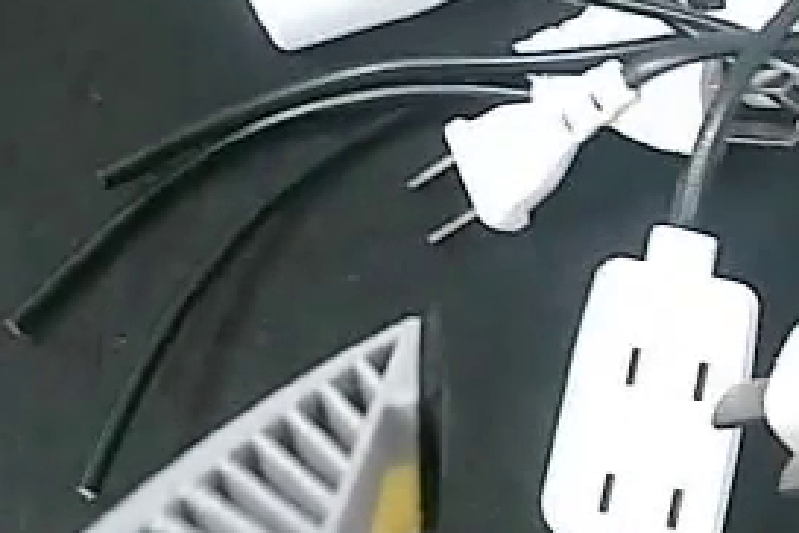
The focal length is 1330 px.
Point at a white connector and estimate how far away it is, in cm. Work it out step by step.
Location: (513, 156)
Opposite edges: (501, 106), (546, 195)
Apparent span = √((546 - 501)² + (195 - 106)²) = 100 px
Real span ≈ 2.0 cm
Depth = focal length · real span / apparent span = 1330 · 2.0 / 100 = 26.6 cm
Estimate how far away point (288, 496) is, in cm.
10.1
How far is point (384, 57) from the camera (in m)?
0.294
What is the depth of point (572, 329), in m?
0.262
